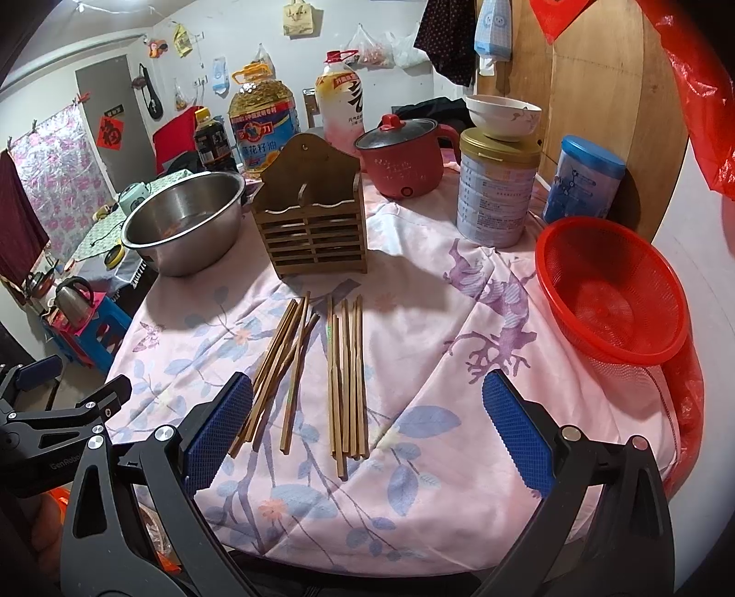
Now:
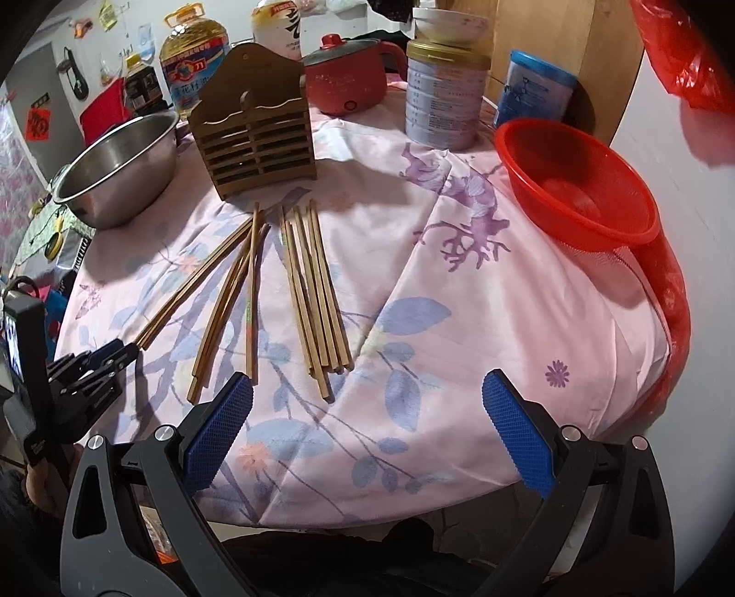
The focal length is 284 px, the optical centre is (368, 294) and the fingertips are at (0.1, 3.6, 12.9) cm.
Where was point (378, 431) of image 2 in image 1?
[375, 510]
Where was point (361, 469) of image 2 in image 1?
[354, 535]
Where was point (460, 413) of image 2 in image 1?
[445, 509]
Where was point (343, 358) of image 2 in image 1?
[361, 448]
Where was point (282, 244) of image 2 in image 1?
[327, 336]
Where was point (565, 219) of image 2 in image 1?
[585, 342]
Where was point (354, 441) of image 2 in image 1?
[354, 514]
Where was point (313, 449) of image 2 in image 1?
[321, 513]
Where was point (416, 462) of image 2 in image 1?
[400, 539]
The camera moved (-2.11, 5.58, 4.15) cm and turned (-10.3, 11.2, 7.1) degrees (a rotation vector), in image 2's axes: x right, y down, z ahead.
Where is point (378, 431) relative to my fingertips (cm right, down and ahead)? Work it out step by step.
In image 1: (375, 510)
Lens distortion: too large to triangulate
Estimated depth ≈ 19.0 cm
Right of the camera ≈ 0.8 cm
Down from the camera ≈ 10.0 cm
From the fingertips = (right, down, depth) - fingertips = (0.8, 10.0, 19.0) - (0.1, 3.6, 12.9) = (0.7, 6.4, 6.1) cm
Would the fingertips close on that exact spot? no
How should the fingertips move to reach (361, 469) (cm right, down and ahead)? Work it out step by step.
In image 1: (354, 535)
Lens distortion: too large to triangulate
Estimated depth ≈ 17.3 cm
Right of the camera ≈ -0.5 cm
Down from the camera ≈ 12.4 cm
From the fingertips = (right, down, depth) - fingertips = (-0.5, 12.4, 17.3) - (0.1, 3.6, 12.9) = (-0.6, 8.8, 4.4) cm
Would the fingertips close on that exact spot? no
